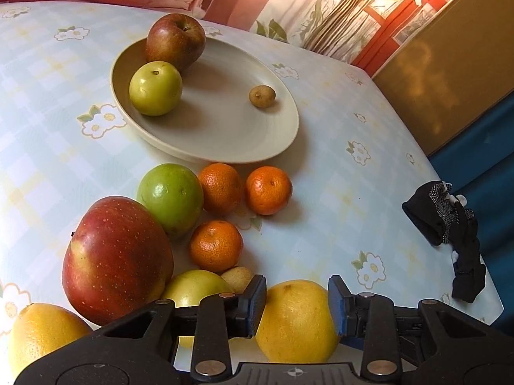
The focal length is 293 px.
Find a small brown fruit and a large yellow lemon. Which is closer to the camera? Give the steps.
Small brown fruit: at (261, 96), depth ≈ 29.0 cm
Large yellow lemon: at (298, 322), depth ≈ 14.8 cm
Compare the depths: 14.8 < 29.0
Closer: large yellow lemon
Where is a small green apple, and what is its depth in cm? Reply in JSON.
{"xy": [156, 89], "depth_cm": 19.5}
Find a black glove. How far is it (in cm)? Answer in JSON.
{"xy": [450, 235], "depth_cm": 39.3}
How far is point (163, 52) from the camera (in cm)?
21.6
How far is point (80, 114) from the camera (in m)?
0.184
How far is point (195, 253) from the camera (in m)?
0.175
